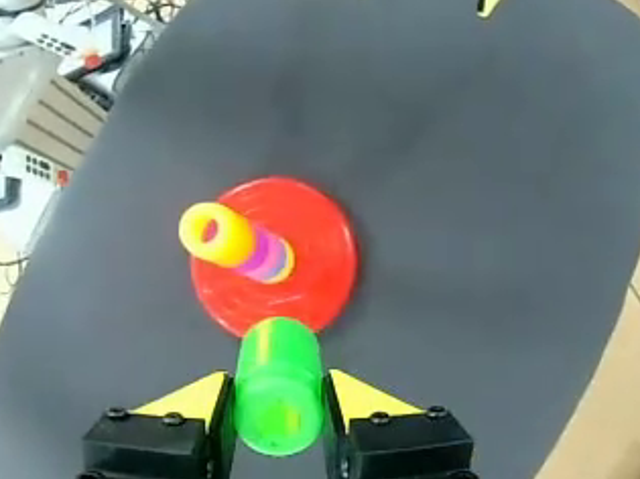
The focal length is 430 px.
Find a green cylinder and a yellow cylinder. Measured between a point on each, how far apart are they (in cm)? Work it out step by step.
Green cylinder: pixel (279, 368), depth: about 12.1 cm
Yellow cylinder: pixel (216, 234), depth: about 20.9 cm
Offset in the image plane: about 5.0 cm
Depth offset = 20.9 - 12.1 = 8.8 cm
Distance = sqrt(offset in the image plane^2 + depth offset^2) = sqrt(5.0^2 + 8.8^2) = 10.1 cm
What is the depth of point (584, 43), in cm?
44.1
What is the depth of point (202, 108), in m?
0.489
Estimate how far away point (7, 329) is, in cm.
48.2
